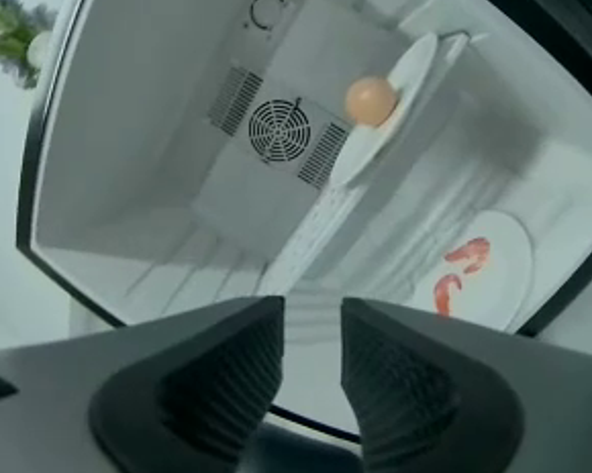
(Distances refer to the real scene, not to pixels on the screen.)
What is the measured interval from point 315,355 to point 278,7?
17.09 inches

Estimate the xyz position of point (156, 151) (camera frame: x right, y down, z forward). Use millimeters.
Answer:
(-196, -110, 398)

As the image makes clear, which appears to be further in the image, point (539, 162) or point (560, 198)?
point (539, 162)

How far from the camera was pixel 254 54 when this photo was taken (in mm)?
338

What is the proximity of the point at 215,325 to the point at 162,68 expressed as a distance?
302 millimetres

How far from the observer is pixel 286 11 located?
0.999 feet

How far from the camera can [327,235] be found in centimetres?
25.4

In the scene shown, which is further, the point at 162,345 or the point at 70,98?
the point at 70,98

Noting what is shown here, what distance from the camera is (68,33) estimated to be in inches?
6.42

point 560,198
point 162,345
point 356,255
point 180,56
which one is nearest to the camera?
point 162,345

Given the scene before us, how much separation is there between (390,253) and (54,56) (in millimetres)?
459

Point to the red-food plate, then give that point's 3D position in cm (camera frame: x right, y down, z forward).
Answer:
(486, 264), at (18.6, 3.5, 28.0)

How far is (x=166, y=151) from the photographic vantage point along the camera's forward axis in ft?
1.369

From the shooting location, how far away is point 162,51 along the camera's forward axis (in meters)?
0.260

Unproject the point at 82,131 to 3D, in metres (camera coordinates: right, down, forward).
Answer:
(-0.197, -0.085, 0.239)

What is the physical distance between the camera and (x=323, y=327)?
1.419 ft

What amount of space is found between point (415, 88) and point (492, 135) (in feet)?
0.741

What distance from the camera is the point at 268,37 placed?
32.5 centimetres
